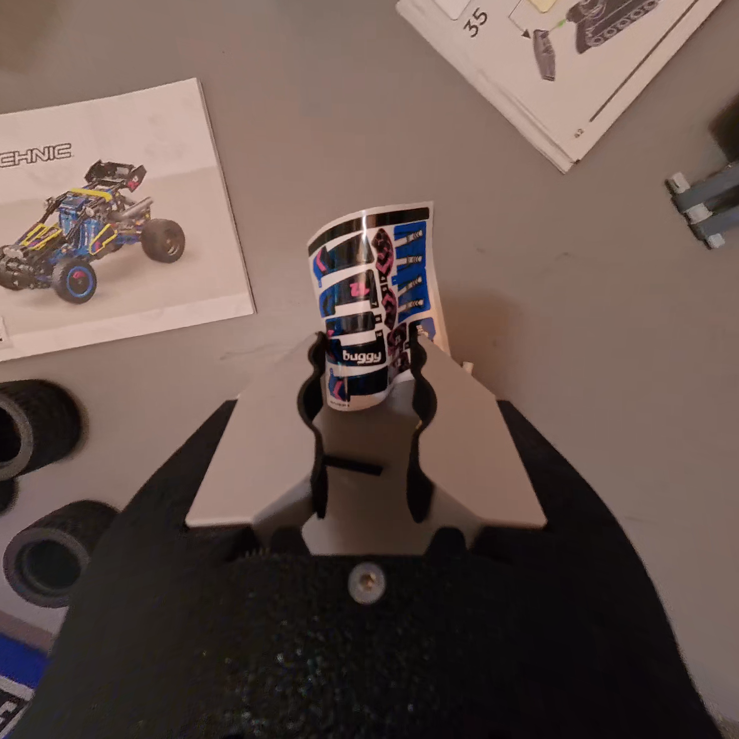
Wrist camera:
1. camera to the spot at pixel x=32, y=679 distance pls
16 centimeters
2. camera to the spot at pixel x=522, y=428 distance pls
9 centimeters
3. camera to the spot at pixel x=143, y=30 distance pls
14 centimeters
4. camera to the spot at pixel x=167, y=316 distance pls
15 centimeters
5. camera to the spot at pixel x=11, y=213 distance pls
14 centimeters
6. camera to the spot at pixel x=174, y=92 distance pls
14 centimeters
